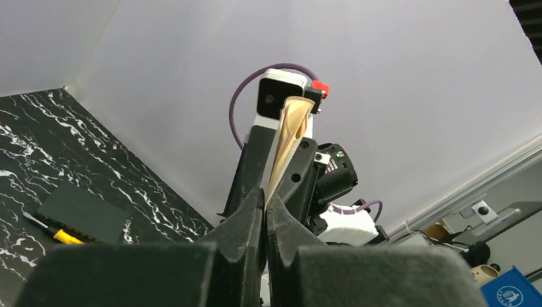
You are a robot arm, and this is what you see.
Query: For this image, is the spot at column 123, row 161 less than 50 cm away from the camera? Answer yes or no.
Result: no
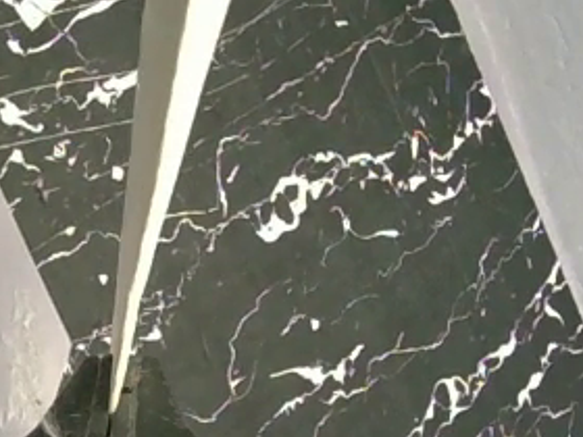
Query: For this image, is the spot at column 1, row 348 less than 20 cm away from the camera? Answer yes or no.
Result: no
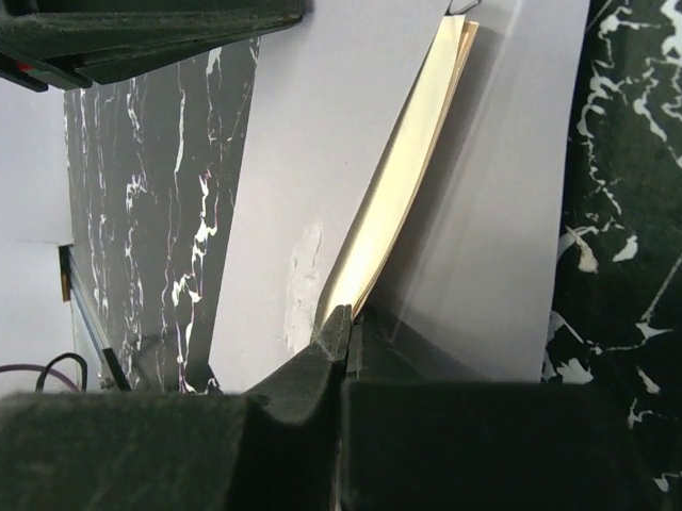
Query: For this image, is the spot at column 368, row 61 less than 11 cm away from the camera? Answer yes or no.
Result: no
